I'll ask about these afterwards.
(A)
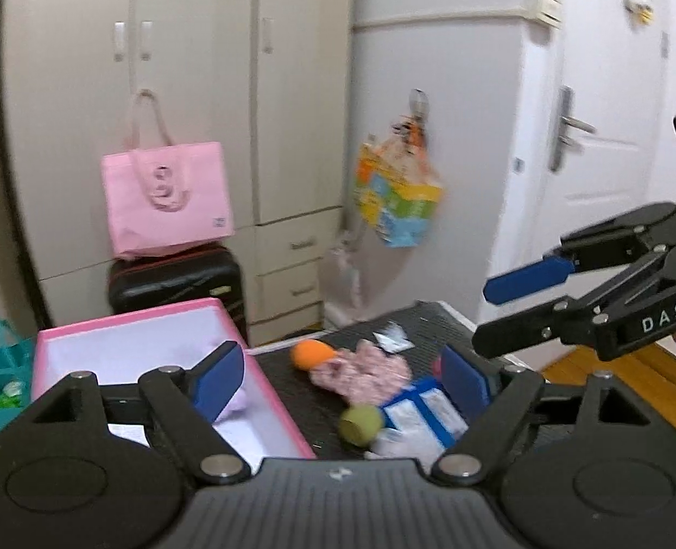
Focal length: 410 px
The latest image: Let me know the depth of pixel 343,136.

It's about 52.6 in away.

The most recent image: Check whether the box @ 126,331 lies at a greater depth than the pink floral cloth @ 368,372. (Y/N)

N

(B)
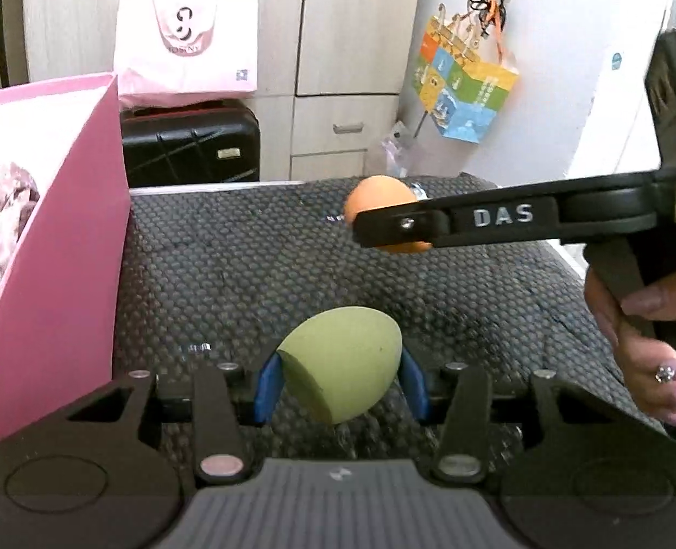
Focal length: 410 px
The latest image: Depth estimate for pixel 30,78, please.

Pixel 30,78 sits about 26.3 in away.

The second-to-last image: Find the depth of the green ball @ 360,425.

The depth is 15.2 in.

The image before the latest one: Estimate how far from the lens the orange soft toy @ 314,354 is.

Its depth is about 18.9 in.

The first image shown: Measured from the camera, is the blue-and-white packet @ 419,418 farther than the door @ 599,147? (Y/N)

N

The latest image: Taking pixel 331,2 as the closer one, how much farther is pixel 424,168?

Estimated 10.2 in.

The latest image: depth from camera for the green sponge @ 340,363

5.0 in.

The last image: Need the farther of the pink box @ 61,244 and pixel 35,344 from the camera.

The pink box @ 61,244 is further away.

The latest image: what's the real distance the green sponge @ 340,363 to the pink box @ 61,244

It comes to 4.3 in.

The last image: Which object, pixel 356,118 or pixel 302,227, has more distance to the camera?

Pixel 356,118 sits farther back.

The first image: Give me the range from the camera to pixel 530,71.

That's 29.5 in.

